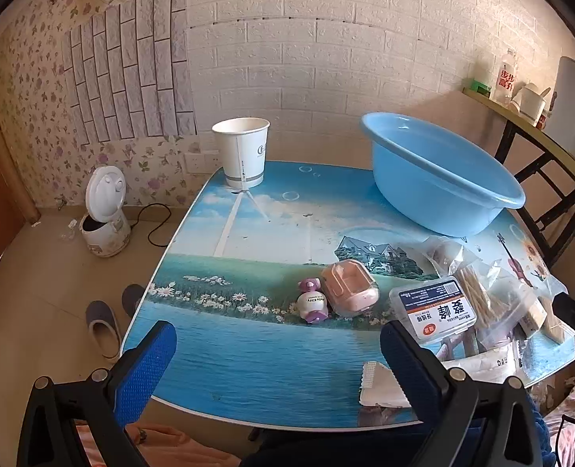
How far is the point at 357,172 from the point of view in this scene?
0.372 meters

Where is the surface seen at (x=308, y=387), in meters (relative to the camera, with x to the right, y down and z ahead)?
(0.015, 0.105, 0.142)

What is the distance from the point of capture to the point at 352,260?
196 millimetres

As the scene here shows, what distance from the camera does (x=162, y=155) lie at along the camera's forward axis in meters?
0.847

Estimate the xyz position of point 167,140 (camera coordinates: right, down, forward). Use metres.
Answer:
(-0.453, -0.364, 0.803)

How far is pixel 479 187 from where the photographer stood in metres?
0.176

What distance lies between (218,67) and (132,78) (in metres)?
0.346

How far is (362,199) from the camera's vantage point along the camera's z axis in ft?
1.035

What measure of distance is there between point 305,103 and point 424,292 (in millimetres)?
683

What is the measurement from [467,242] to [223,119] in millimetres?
771

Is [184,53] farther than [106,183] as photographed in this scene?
No

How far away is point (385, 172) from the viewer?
28.2 centimetres

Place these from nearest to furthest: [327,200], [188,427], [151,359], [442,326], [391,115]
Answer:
[151,359] → [442,326] → [327,200] → [391,115] → [188,427]

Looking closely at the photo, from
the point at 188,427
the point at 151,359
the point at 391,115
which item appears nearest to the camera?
the point at 151,359

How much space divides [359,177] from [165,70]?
73.8 centimetres

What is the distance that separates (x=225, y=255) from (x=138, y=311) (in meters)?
0.101

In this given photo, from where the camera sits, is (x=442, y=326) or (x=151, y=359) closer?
(x=151, y=359)

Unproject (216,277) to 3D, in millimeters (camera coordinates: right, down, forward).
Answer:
(-64, 40, 212)

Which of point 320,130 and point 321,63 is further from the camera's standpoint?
point 320,130

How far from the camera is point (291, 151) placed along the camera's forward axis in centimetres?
80.4

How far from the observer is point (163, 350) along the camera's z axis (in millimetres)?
86

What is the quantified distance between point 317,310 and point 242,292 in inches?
2.64

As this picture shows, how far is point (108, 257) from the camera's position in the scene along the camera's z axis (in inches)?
35.04
